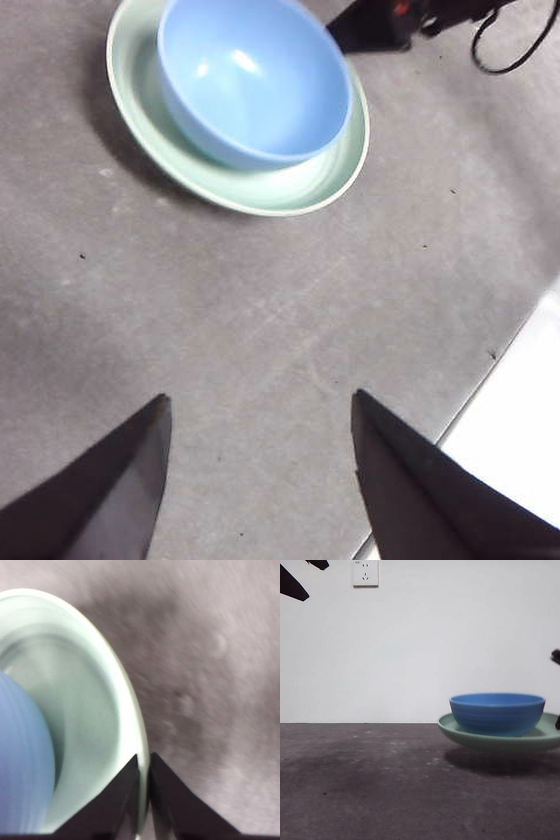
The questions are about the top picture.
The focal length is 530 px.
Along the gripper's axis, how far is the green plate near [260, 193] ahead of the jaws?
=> 313 millimeters.
